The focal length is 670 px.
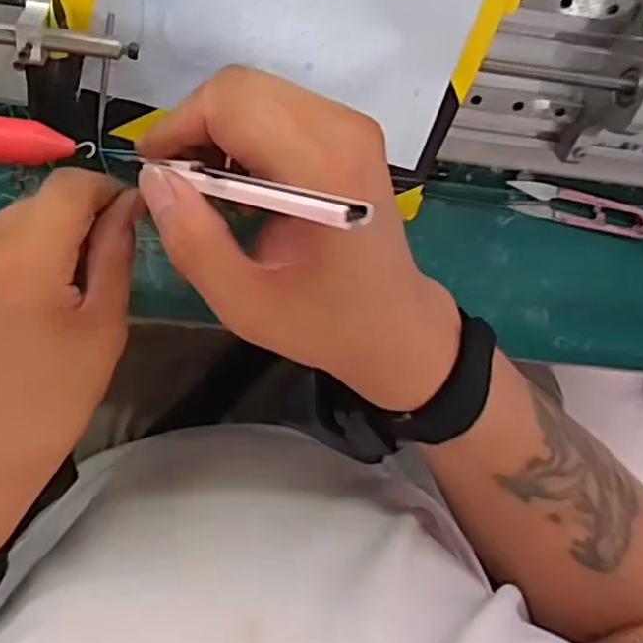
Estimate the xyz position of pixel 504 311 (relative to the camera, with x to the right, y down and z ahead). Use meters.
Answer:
(0.114, -0.012, 0.460)

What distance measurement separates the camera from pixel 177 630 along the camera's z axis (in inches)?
10.75

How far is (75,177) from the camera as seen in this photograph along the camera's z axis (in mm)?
268

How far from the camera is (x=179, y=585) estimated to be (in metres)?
0.299

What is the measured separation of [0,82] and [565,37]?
304 mm

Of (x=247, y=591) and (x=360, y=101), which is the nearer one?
(x=247, y=591)

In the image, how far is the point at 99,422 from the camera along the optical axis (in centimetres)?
51.6

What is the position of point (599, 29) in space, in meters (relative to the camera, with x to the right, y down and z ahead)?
(0.147, -0.160, 0.364)

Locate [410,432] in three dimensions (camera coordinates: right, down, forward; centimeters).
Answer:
(3.7, 4.6, 32.2)

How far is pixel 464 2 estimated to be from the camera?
0.302m

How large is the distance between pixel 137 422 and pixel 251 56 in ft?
1.047

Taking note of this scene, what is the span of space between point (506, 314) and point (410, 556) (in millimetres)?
183

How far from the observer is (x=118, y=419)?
51.8cm

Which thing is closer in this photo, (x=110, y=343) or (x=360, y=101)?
(x=110, y=343)

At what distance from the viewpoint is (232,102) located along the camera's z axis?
0.728 ft

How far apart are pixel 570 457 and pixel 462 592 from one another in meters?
0.083

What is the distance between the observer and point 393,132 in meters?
0.338

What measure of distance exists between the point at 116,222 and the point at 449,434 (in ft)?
0.577

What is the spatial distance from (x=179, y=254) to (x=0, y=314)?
76mm

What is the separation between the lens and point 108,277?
0.288m

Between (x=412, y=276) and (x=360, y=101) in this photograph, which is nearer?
(x=412, y=276)
